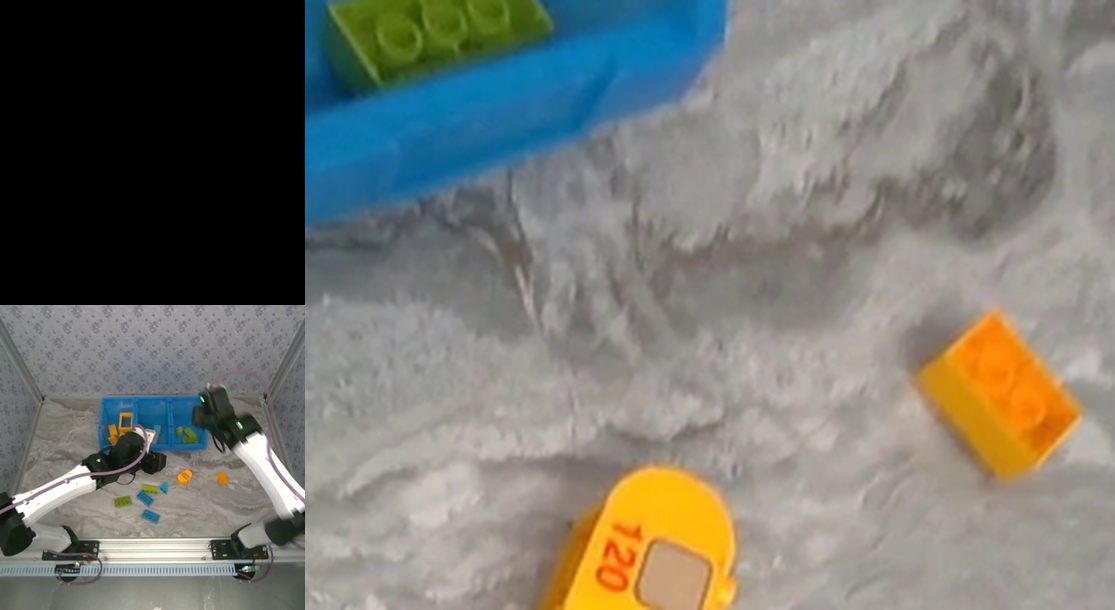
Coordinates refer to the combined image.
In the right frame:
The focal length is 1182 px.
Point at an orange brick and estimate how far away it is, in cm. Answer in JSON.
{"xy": [999, 393], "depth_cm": 39.1}
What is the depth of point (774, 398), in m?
0.381
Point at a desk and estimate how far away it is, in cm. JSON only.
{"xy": [894, 74], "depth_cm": 46.1}
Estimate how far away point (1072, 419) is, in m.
0.398
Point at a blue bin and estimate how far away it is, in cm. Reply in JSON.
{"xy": [567, 86], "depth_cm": 32.8}
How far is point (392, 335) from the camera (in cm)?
33.8
